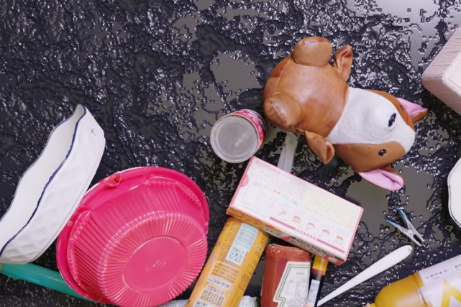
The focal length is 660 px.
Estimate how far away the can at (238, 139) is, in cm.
76.9
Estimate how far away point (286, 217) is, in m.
0.798
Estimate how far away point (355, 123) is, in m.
0.701
